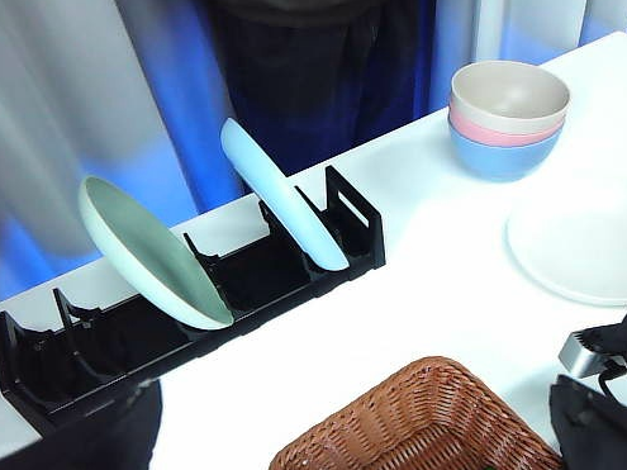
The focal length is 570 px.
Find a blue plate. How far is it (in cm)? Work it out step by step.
Pixel: (280, 191)
Edges: (223, 128), (341, 270)
Apparent size = √((341 - 223)² + (270 - 128)²) = 185 px
Real size ≈ 19.1 cm
Depth = focal length × real size / apparent size = 570 × 19.1 / 185 = 58.8 cm
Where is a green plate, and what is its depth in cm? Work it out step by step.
Pixel: (153, 256)
Edges: (79, 191), (228, 326)
Apparent size = √((228 - 79)² + (326 - 191)²) = 201 px
Real size ≈ 18.5 cm
Depth = focal length × real size / apparent size = 570 × 18.5 / 201 = 52.5 cm
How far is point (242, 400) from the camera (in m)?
0.58
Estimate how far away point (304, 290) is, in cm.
65.4
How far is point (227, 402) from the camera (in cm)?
58.0
